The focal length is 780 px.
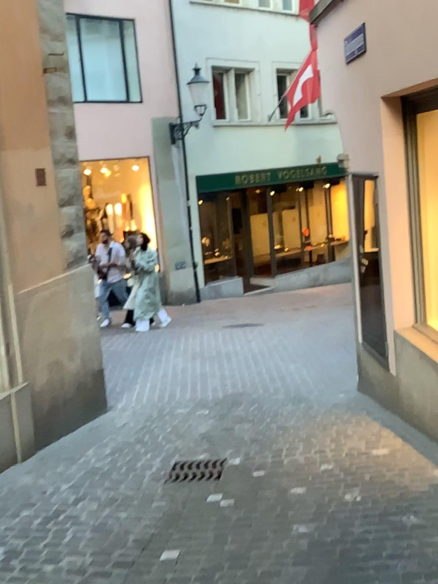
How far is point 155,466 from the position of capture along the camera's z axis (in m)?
5.03

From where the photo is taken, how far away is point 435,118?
15.3ft

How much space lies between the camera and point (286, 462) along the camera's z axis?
4850 millimetres

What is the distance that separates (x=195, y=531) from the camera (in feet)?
12.7

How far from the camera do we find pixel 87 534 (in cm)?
390

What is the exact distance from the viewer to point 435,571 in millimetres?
3104

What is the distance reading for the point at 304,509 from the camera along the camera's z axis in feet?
13.1
